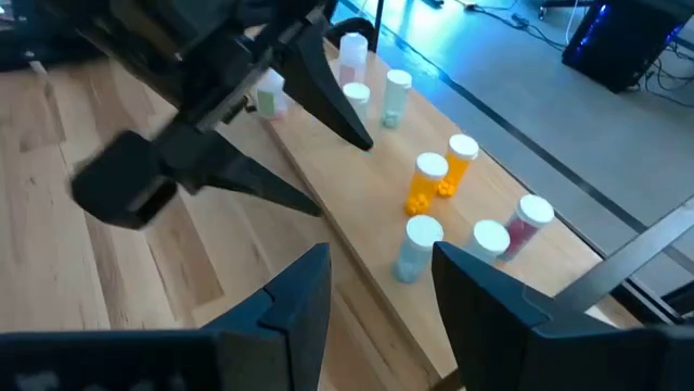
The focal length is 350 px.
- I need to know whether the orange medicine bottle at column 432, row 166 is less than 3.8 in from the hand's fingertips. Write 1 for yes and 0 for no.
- 0
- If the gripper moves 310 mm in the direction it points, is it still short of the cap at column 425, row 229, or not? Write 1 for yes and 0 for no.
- 0
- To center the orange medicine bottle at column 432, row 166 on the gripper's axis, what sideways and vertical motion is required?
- 2.0 in right, 0.9 in down
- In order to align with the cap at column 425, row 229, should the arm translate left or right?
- right
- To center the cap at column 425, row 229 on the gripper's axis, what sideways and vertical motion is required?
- 1.5 in right, 2.1 in down
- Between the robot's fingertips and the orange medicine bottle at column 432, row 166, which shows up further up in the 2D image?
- the orange medicine bottle at column 432, row 166
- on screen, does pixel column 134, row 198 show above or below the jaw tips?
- above
